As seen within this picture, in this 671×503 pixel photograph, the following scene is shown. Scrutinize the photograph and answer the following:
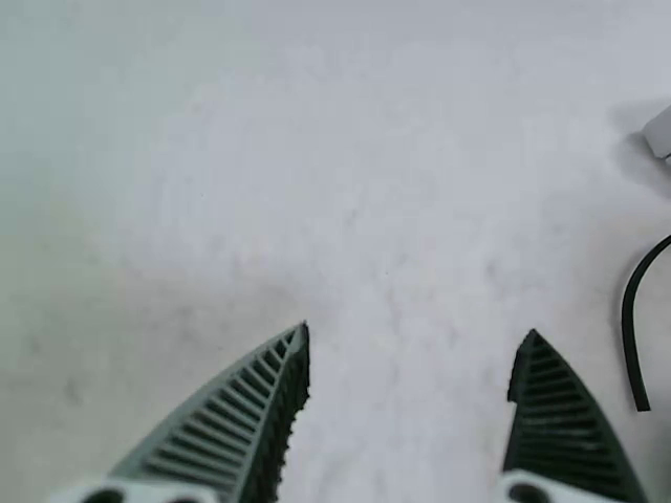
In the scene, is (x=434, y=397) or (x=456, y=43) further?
(x=456, y=43)

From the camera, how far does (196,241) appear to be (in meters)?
0.22

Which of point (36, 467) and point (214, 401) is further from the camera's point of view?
point (36, 467)

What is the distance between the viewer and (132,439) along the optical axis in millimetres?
188

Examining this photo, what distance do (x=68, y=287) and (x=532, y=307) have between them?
0.21m

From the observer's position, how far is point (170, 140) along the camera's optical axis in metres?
0.24

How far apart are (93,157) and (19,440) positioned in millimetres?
130

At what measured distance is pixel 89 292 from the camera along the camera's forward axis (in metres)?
0.21

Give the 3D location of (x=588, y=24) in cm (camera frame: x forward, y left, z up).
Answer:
(27.8, -14.9, 13.3)

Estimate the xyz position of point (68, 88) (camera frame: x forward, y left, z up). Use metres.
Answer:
(0.248, 0.139, 0.085)

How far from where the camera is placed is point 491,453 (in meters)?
0.19

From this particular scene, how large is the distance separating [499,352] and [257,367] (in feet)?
0.44

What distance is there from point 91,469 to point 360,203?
15.8cm

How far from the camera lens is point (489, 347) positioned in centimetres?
20.6

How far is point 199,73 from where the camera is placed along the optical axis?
0.835 feet

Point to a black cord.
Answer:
[628,315]

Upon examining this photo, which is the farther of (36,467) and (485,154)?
(485,154)

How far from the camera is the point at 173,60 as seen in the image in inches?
10.12
